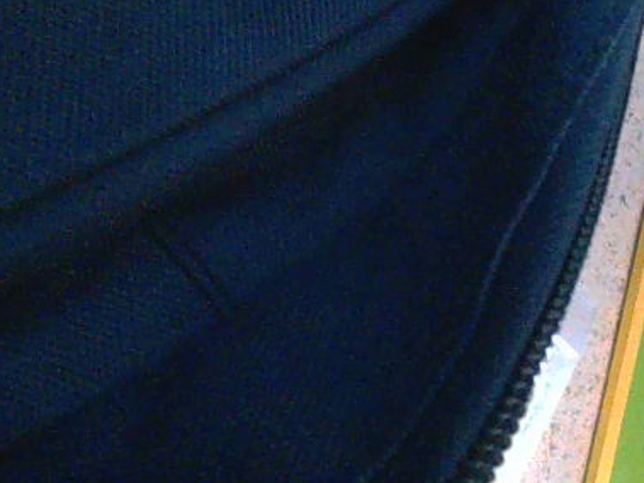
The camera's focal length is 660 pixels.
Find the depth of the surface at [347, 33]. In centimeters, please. approx. 15.2 cm
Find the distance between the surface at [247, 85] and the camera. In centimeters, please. approx. 14.0 cm
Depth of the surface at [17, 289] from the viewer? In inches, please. approx. 4.8 in
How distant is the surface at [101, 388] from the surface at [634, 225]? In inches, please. approx. 9.1 in
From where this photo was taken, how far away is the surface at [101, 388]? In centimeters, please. approx. 12.7 cm
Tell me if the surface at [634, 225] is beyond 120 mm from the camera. yep
